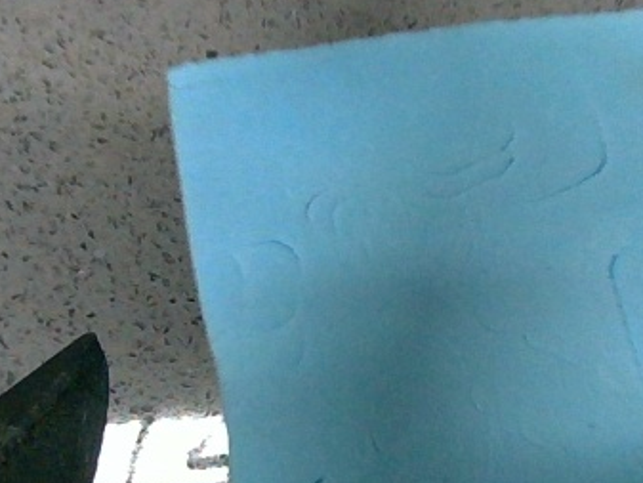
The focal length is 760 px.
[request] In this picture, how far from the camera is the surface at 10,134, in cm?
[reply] That's 20.5 centimeters.
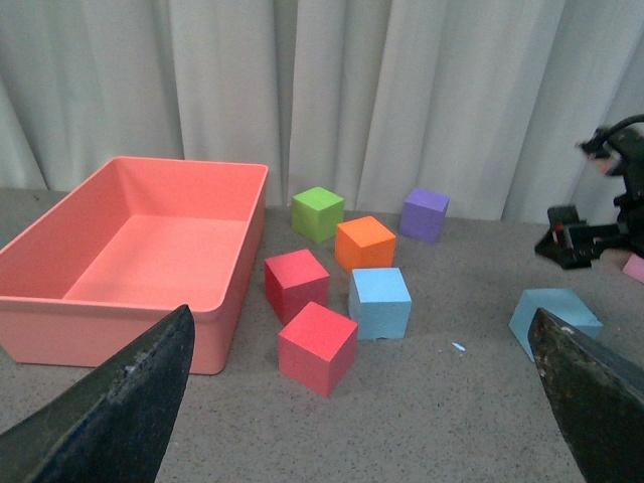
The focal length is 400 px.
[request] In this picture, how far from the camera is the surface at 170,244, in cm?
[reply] That's 61.1 centimeters.
